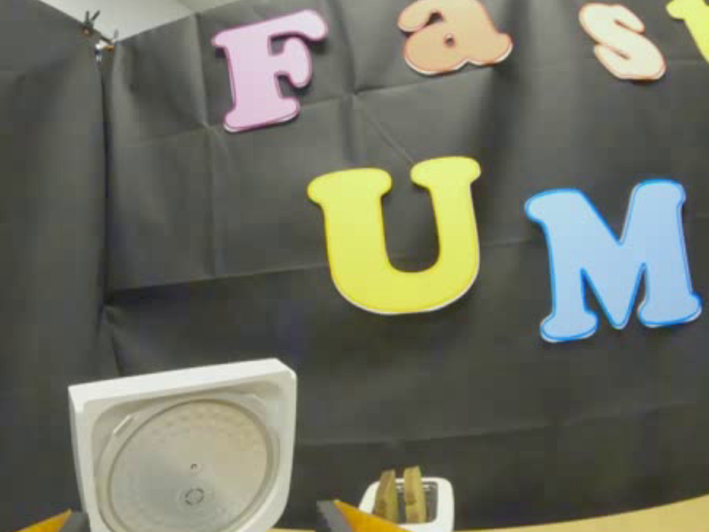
Prompt: Tell me by how much the spot at (231, 133) is farther from the camera than the spot at (288, 458). Answer in centimetres. Just the number.
Response: 60.2

Prompt: how far the spot at (231, 133) from the spot at (461, 41)
Answer in centimetres. Just the number.
Response: 62.3

Prompt: Which is the more distant of the spot at (461, 41) and the spot at (428, 512)?
Response: spot at (461, 41)

Prompt: How far is the spot at (396, 326) from me, looking through this camera? Answer in centimetres. Just the number.
Response: 102.7

Prompt: Range to the spot at (459, 170)? Answer in centimetres. Just the number.
Response: 103.9

